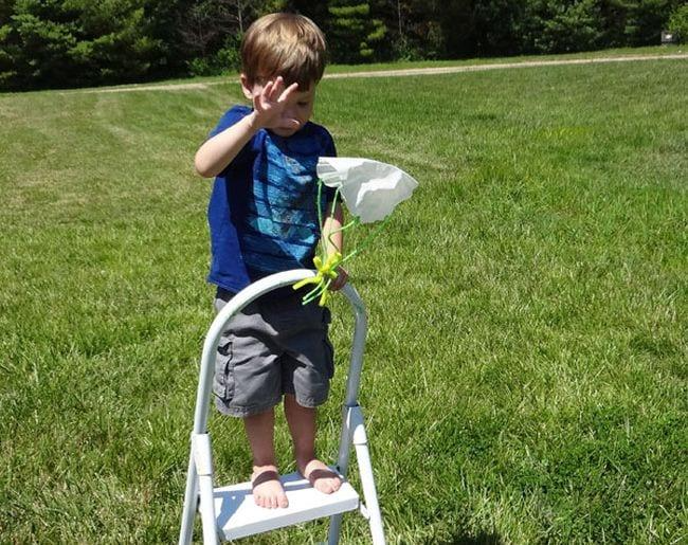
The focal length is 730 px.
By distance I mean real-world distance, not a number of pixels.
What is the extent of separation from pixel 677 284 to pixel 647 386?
1452 millimetres

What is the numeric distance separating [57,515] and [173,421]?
610 millimetres

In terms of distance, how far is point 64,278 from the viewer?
5066 mm

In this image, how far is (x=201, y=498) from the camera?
5.74ft

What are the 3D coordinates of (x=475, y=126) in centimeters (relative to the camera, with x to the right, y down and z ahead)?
(187, -207, 1038)

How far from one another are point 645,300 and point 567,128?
18.4 feet

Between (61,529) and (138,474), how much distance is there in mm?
341

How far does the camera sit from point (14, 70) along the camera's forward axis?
29.3 meters

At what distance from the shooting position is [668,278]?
450cm

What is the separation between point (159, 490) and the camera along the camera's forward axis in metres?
2.63

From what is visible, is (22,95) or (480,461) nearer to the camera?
(480,461)

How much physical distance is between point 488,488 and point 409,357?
105 centimetres

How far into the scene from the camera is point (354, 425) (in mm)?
2000

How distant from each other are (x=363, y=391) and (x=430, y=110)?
987cm

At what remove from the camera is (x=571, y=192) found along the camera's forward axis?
20.6ft

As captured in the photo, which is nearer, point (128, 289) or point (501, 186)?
point (128, 289)

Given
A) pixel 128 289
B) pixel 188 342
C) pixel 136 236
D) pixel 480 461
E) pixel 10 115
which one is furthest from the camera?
pixel 10 115

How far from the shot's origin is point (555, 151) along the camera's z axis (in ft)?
26.3

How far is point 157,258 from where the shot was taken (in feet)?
18.0

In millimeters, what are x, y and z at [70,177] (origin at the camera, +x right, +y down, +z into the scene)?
(-3552, -1237, 9516)

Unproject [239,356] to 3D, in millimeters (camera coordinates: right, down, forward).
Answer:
(-285, 229, 2004)

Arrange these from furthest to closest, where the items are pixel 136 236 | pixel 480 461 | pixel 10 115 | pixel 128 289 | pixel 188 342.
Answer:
pixel 10 115, pixel 136 236, pixel 128 289, pixel 188 342, pixel 480 461

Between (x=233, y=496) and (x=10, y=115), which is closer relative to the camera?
(x=233, y=496)
